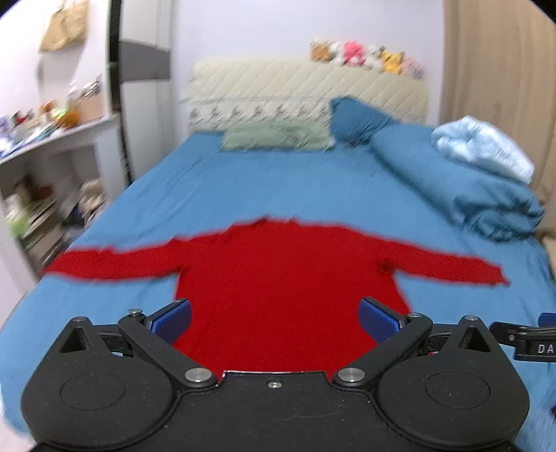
Query: Depth of the blue bed sheet at (278,181) from the viewer (millimetres)? No need to be exact.
Result: 979
Query: What distance is the pale blue blanket at (483,146) from the camera at (millimetres)? No need to be exact.
Result: 610
Query: Identify the one closer to the camera: the red long-sleeved sweater at (278,271) or the rolled blue duvet at (452,184).
Result: red long-sleeved sweater
Query: At what distance from the camera does the green pillow at (275,137) appear (millimetres)? No need to be exact.
Result: 1355
Query: the point at (248,101) vs the point at (246,221), which is further away
Result: point at (248,101)
Query: how far away is the point at (194,49) from the camera in this shot
Report lengths in millimetres. No need to be exact.
Result: 1467
